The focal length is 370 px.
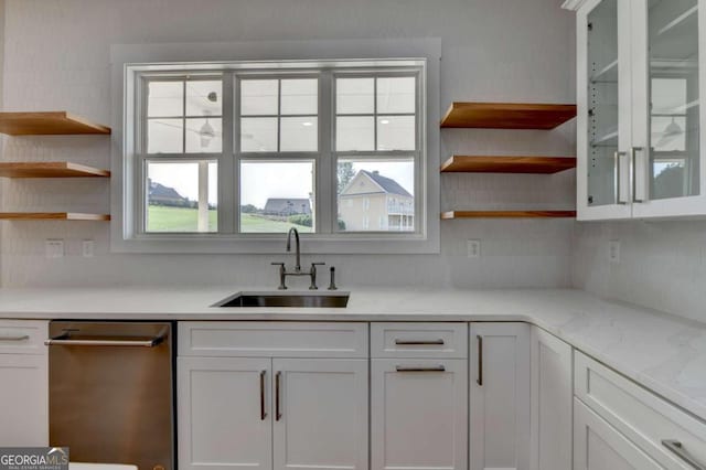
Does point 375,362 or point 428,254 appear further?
point 428,254

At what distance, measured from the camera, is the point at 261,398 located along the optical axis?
1.67 metres

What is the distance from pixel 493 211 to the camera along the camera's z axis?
2137mm

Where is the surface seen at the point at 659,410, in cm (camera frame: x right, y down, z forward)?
(77, 44, 94)

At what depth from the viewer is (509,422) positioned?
1.68 meters

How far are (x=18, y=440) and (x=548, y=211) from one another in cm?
291

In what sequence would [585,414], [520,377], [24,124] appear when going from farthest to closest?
[24,124] > [520,377] > [585,414]

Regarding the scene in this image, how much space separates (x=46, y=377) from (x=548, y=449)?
7.29 ft

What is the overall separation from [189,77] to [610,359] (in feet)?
8.94

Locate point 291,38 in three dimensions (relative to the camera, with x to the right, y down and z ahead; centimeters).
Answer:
(-39, -125, 238)

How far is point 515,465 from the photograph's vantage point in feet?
5.50

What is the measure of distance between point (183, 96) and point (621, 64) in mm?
2450

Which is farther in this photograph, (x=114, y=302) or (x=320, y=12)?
(x=320, y=12)

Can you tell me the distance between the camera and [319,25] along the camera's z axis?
2.37 metres

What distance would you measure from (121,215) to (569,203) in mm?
2833

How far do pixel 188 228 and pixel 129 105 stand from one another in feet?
2.89

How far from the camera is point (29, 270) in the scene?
244cm

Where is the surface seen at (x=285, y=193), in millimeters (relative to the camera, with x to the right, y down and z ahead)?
(-451, -275, 2484)

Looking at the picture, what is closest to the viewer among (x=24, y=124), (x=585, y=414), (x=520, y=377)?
(x=585, y=414)

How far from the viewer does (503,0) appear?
7.63 feet

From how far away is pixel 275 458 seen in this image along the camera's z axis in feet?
5.57

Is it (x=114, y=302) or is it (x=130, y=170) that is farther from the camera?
(x=130, y=170)

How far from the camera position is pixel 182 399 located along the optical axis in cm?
170
